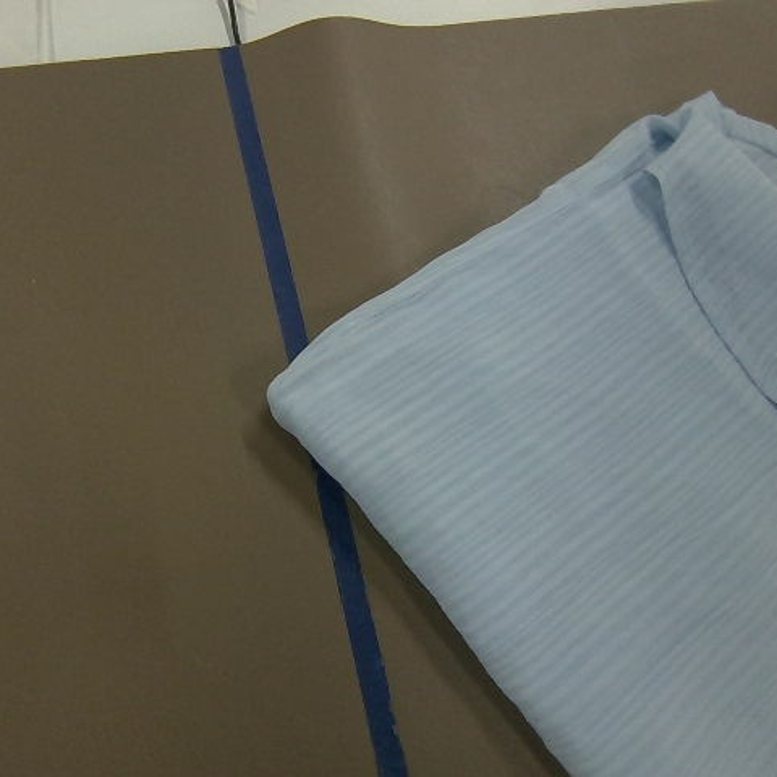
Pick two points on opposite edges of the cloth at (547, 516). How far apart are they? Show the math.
Actual size ≈ 23.0 cm
Opposite edges: (547, 190), (547, 745)
Size in the image = 745 − 190 = 555 px
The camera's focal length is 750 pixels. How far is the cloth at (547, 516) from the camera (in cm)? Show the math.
Depth = focal length × actual size / size in the image = 750 × 23.0 / 555 = 31.1 cm
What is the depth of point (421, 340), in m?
0.314
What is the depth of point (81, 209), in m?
0.322
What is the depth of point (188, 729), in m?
0.259
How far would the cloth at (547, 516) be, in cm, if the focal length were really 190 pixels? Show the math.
Depth = focal length × actual size / size in the image = 190 × 23.0 / 555 = 7.9 cm
